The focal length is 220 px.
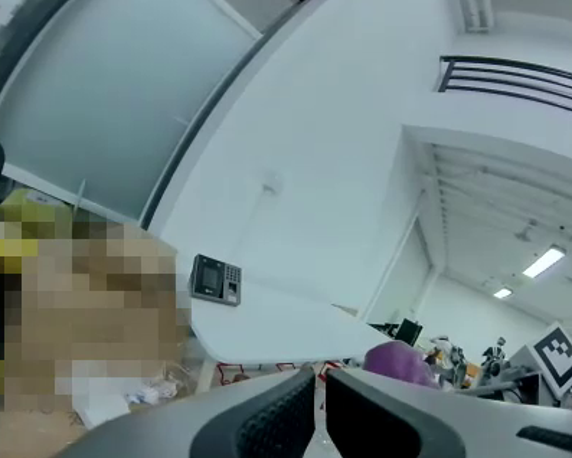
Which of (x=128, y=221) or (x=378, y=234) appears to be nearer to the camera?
(x=128, y=221)

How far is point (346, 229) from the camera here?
161.7 cm

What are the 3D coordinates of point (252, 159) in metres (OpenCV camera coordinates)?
(-0.149, -0.312, 0.977)

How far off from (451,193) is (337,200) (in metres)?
2.11

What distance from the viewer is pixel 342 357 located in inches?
23.43

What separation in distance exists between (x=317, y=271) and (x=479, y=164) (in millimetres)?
2003

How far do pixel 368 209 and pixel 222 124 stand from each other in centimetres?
131.6

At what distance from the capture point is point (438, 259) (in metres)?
4.43

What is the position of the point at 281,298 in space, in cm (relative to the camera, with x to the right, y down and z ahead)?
(-2.5, 32.9, 99.5)

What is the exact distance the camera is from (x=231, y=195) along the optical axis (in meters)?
0.96

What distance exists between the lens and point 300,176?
1185 millimetres

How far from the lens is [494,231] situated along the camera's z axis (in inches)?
92.69

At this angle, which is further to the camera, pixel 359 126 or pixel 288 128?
pixel 359 126

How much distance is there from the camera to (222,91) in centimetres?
106.3

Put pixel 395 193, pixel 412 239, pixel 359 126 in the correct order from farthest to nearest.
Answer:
pixel 412 239 > pixel 395 193 > pixel 359 126

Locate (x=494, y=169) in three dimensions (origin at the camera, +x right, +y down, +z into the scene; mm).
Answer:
(2015, -695, 1589)

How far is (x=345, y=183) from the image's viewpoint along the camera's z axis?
4.761ft

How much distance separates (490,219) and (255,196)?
3138 mm

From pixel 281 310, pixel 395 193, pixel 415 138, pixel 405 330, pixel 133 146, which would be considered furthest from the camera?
pixel 405 330

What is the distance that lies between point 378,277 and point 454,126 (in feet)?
5.69

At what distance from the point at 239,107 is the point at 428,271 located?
5.73 metres

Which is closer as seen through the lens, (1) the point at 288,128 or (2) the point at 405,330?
(1) the point at 288,128

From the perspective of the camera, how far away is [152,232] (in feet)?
2.94
